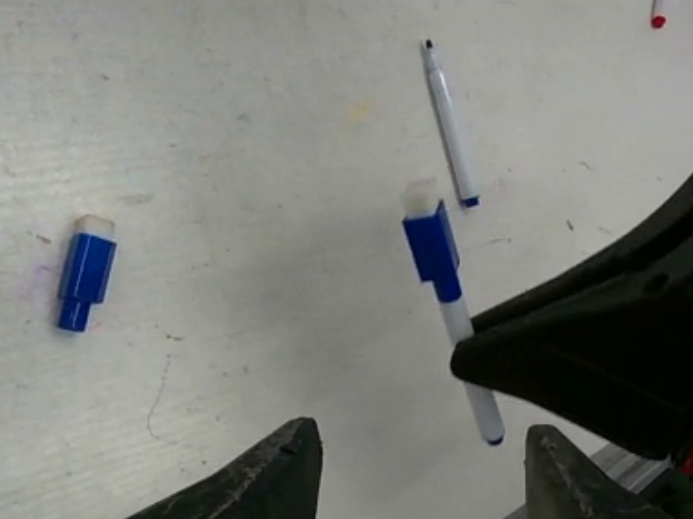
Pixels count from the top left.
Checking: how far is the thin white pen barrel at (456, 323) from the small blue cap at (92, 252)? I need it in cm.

12.7 cm

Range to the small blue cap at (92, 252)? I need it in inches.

9.6 in

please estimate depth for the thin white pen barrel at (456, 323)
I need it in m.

0.239 m

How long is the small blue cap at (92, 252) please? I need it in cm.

3.3 cm

